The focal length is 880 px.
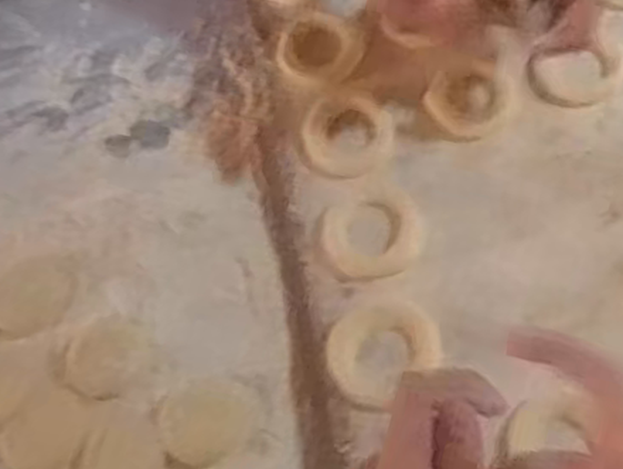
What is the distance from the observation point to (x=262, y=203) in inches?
25.03

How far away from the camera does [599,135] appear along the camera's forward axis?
0.603 meters

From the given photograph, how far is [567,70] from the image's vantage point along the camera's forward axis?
2.025 ft

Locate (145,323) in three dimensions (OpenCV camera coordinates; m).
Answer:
(-0.106, 0.056, 0.590)

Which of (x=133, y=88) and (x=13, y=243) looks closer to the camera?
(x=13, y=243)

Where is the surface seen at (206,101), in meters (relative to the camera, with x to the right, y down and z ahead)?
(-0.081, -0.104, 0.689)

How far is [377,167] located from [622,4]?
243 millimetres

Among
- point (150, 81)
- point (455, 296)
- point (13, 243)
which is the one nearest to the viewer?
point (455, 296)

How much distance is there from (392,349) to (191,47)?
1.008 feet

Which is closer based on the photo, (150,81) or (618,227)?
(618,227)

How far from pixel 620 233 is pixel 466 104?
0.471ft

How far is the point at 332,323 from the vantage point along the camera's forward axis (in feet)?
1.861

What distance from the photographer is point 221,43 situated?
0.706 metres

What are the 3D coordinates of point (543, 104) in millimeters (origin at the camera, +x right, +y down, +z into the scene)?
(167, -94, 614)

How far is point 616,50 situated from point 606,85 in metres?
0.049

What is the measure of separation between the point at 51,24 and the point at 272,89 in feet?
0.653

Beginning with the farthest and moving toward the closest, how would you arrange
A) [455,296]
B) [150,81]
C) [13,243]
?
[150,81], [13,243], [455,296]

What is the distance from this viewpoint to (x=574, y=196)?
584 millimetres

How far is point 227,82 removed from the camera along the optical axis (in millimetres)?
693

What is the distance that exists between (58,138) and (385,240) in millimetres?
267

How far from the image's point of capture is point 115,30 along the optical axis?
0.715m

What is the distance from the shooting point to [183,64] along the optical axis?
701 mm

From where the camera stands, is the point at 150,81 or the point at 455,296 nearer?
the point at 455,296
